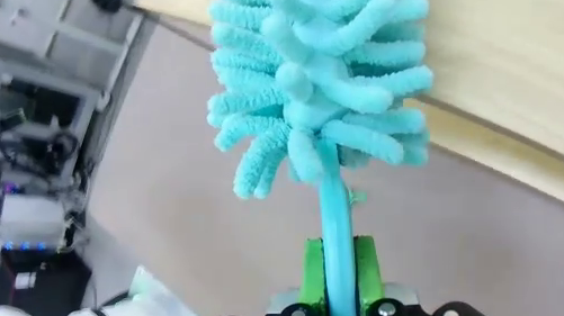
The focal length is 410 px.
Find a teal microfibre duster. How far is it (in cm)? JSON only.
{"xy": [319, 12], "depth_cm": 12.0}
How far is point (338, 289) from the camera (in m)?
0.12
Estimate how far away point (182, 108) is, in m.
0.65
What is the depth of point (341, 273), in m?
0.12
